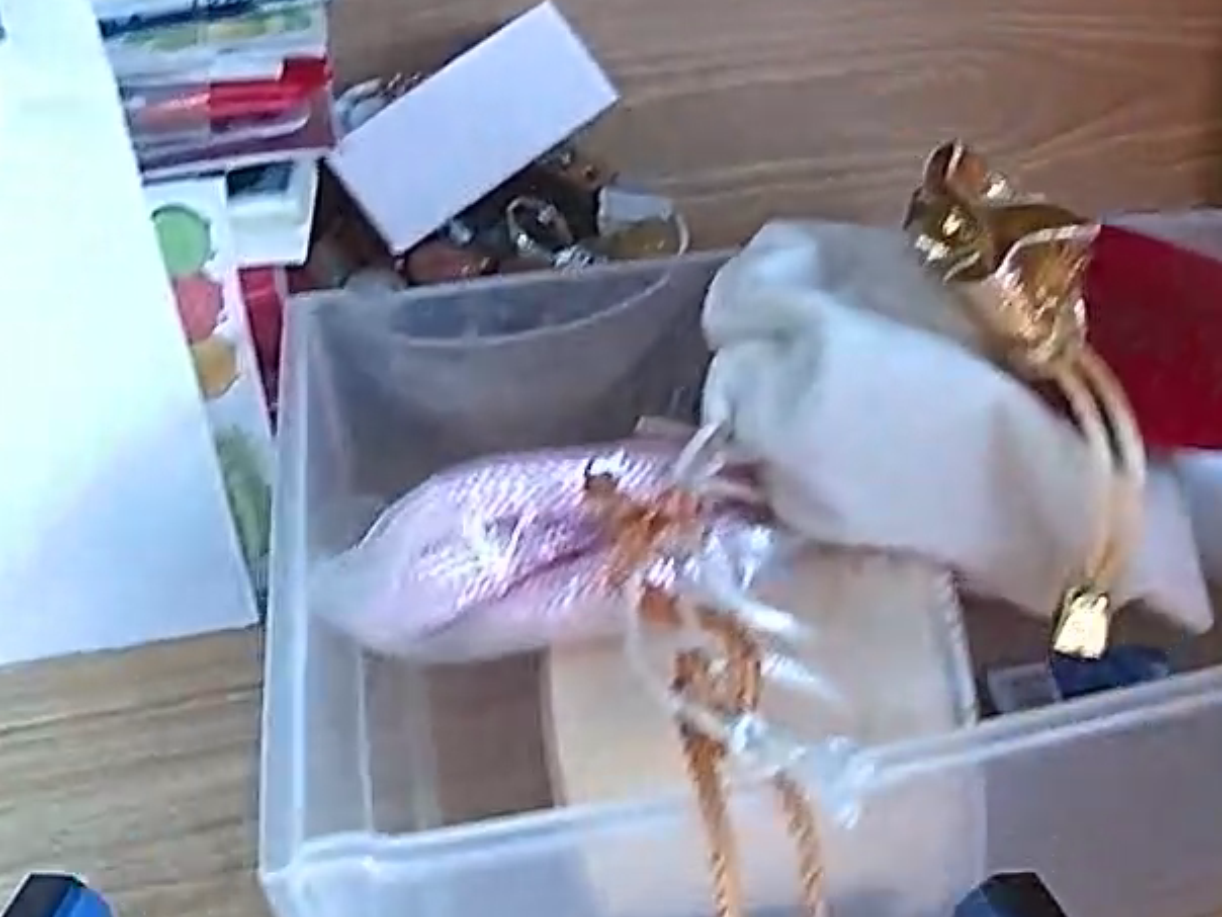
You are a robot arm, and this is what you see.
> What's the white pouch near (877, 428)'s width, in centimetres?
The physical width of the white pouch near (877, 428) comes out to 4.0 cm.
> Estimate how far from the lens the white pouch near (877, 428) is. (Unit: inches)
The white pouch near (877, 428) lies at roughly 7.2 in from the camera.
